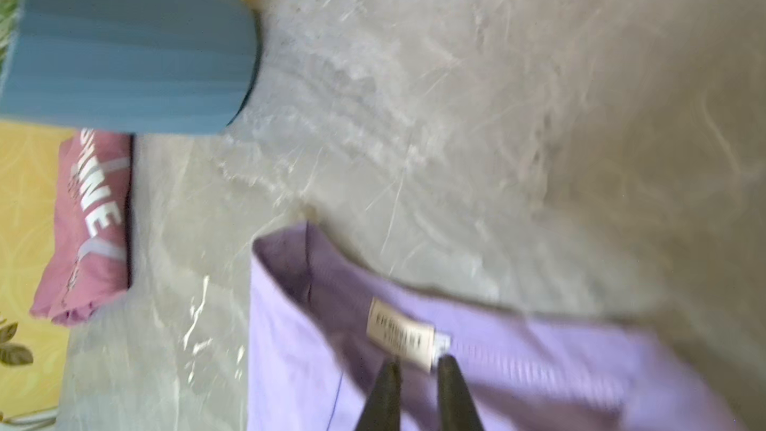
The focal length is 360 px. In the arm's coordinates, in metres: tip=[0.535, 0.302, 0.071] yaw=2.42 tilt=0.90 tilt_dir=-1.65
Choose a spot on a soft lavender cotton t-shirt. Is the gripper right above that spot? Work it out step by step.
Soft lavender cotton t-shirt: at (597, 413)
Where the gripper would land: (493, 338)
Gap right in the image ≈ 0.034 m
Gap up in the image ≈ -0.018 m
Image right, in the arm's axes = (cos(yaw), sin(yaw)) = (cos(2.42), sin(2.42)) = (-0.751, 0.661)
Image up, in the arm's axes = (-sin(yaw), cos(yaw)) = (-0.661, -0.751)
Move = gap right · image right + gap up · image up = 0.034 · (-0.751, 0.661) + (-0.018) · (-0.661, -0.751) = (-0.014, 0.036) m
Goal = tip + move = (0.535, 0.302) + (-0.014, 0.036) = (0.521, 0.338) m
Distance to move = √((-0.014)² + 0.036²) = 0.039 m
Lined up (within 0.02 m)? 0.039 ≥ 0.02, so no
